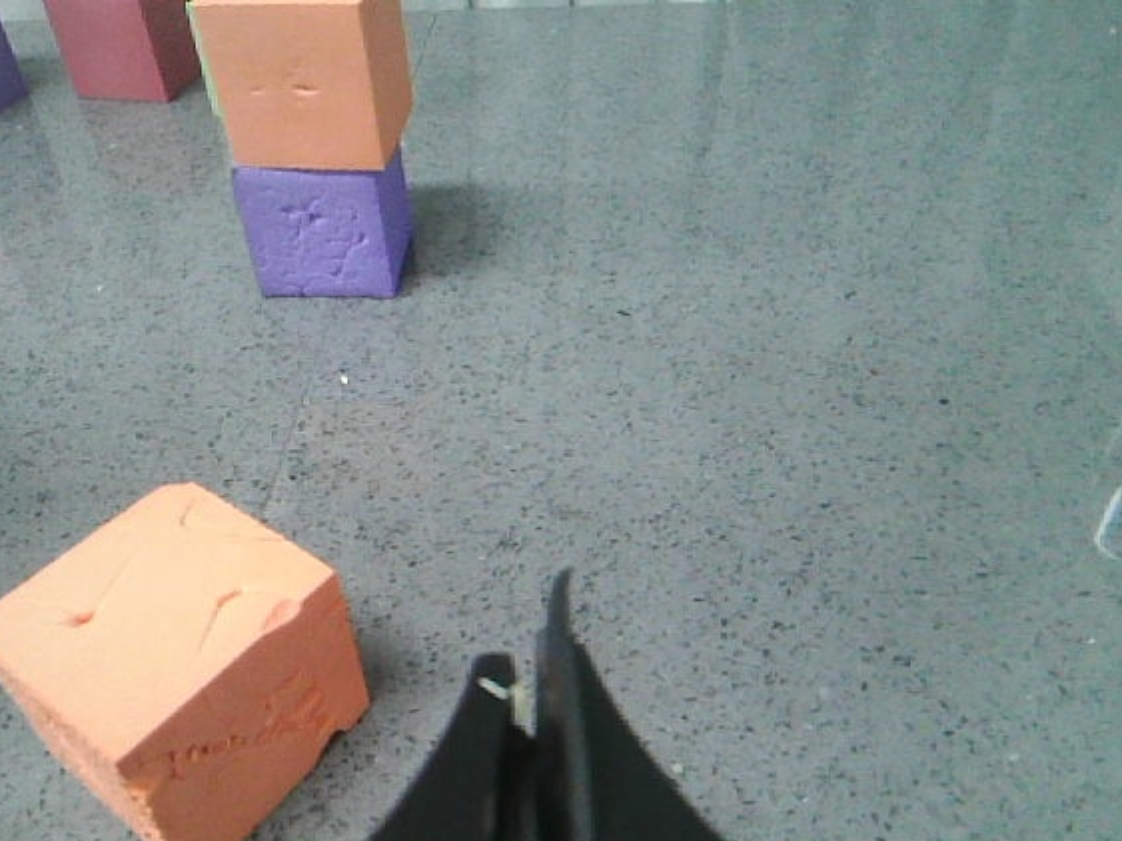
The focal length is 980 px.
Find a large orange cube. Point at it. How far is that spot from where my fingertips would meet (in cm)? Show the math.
Where the fingertips would meet: pixel (539, 726), depth ≈ 11.7 cm
Large orange cube: pixel (310, 74), depth ≈ 35.8 cm
Forward = object depth - fingertip depth = 35.8 - 11.7 = 24.1 cm
Right of the fingertips ≈ -7.7 cm
Down from the fingertips ≈ -17.0 cm
Total distance = √(forward² + right² + down²) = √(24.1² + (-7.7)² + (-17.0)²) = 30.5 cm
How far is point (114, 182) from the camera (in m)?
0.513
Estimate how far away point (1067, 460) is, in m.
0.337
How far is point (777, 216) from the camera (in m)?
0.461
